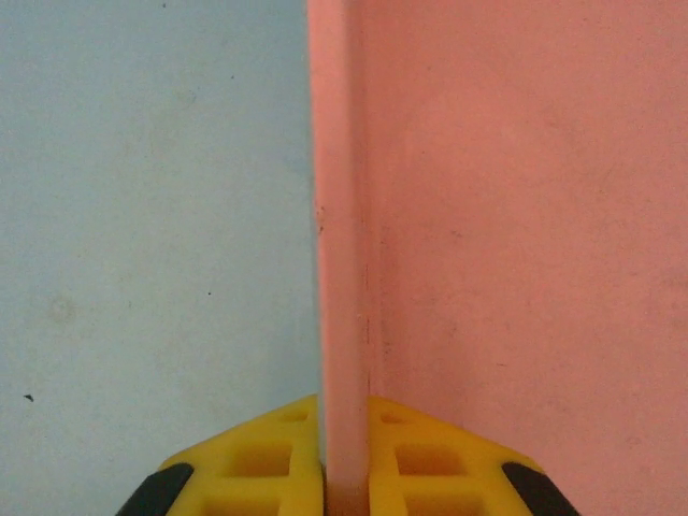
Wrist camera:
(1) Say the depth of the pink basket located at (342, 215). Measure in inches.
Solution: Roughly 2.4 in.
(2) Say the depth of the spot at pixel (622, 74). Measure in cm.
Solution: Roughly 12.6 cm.
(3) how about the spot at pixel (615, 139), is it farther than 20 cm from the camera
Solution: No.
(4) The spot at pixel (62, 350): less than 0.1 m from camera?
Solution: No.
